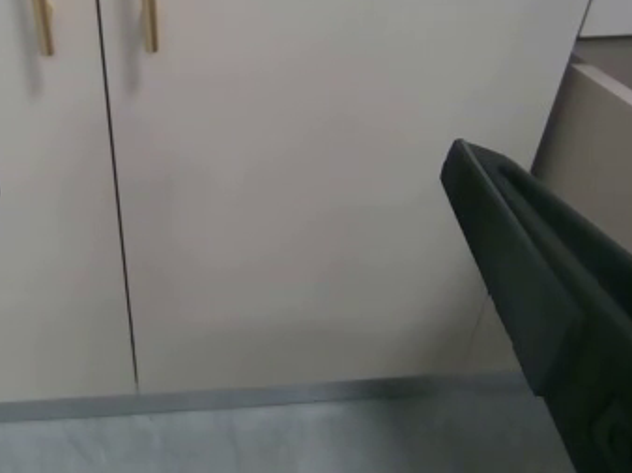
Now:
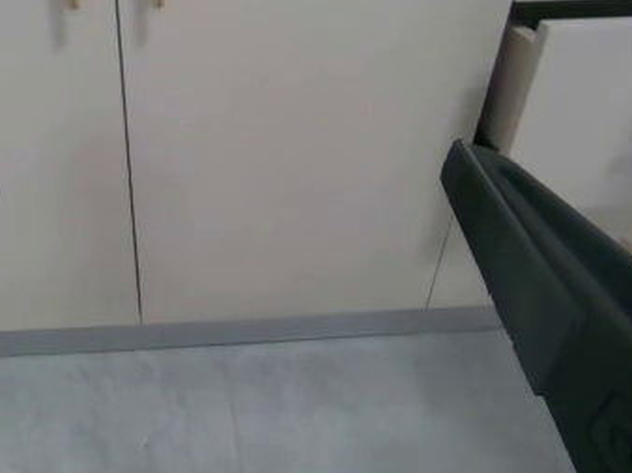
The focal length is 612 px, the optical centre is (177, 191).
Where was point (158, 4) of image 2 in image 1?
[152, 49]
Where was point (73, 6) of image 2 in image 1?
[49, 50]
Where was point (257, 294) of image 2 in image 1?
[268, 361]
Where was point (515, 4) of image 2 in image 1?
[580, 37]
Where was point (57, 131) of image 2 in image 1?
[34, 191]
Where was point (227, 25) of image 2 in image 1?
[235, 69]
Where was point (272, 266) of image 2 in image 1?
[286, 332]
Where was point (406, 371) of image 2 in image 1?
[436, 439]
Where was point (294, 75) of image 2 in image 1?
[315, 125]
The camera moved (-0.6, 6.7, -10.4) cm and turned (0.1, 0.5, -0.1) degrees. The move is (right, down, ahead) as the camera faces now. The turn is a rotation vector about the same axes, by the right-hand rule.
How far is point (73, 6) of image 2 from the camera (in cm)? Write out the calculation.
Same point in image 1: (49, 50)
Lens distortion: small
Corrected for the turn = (49, 50) rotated by (-0.1, -0.5, 0.1) degrees = (44, 51)
Shift in y = 51 - 6 = 45 px
Pixels from centre = 51 - 191 = -140 px
Depth = (focal length * move down - pixels from centre * move ahead) / shift = (612 * 6.7 - (-140) * (-10.4)) / 45 = (4100.4 - 1456) / 45 = 2644.4 / 45 = 58.8 cm
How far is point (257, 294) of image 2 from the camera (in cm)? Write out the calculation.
Same point in image 1: (268, 361)
Lens distortion: small
Corrected for the turn = (268, 361) rotated by (-0.1, -0.5, 0.1) degrees = (262, 362)
Shift in y = 362 - 294 = 68 px
Pixels from centre = 362 - 191 = 171 px
Depth = (focal length * move down - pixels from centre * move ahead) / shift = (612 * 6.7 - 171 * (-10.4)) / 68 = (4100.4 - (-1778.4)) / 68 = 5878.8 / 68 = 86.5 cm
